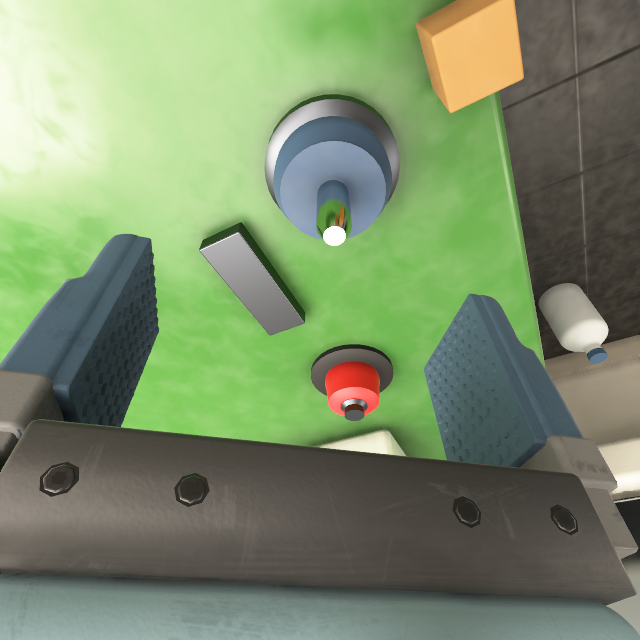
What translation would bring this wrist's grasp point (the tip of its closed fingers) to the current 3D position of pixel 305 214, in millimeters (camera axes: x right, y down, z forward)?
(-8, -87, 209)

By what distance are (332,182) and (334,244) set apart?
0.06 metres

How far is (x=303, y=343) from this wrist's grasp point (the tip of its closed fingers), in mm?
402

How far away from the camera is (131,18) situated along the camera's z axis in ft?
0.96

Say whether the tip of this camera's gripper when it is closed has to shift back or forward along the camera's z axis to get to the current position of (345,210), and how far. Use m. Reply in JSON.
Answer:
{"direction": "forward", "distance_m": 0.158}

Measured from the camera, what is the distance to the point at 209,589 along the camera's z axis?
5.1 cm

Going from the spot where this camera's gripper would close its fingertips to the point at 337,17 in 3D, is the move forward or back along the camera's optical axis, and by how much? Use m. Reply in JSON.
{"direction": "forward", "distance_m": 0.162}

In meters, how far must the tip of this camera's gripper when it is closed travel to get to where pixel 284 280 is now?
0.33

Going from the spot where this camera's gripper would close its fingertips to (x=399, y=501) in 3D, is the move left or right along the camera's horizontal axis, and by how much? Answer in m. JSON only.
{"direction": "right", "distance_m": 0.017}

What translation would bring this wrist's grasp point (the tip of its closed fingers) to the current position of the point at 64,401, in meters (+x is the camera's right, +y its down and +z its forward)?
(-0.044, 0.018, -0.055)

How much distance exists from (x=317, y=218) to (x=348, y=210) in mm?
24

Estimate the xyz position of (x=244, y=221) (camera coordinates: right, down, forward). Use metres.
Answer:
(-0.076, -0.100, 0.408)

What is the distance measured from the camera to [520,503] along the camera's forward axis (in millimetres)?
68

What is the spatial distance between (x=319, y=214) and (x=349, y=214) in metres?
0.02

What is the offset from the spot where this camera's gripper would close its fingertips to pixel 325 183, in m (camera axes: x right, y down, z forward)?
(0.008, -0.106, 0.187)

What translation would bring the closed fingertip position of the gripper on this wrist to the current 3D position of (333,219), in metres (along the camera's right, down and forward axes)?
(0.013, -0.068, 0.149)

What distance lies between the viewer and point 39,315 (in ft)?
0.27

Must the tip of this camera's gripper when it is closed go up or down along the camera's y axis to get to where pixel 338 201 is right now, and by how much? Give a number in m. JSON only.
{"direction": "up", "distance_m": 0.084}

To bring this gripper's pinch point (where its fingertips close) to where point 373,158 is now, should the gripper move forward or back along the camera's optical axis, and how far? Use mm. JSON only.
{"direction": "forward", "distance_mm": 176}

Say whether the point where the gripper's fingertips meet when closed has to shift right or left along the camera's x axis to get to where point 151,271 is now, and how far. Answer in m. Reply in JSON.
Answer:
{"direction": "left", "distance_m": 0.044}
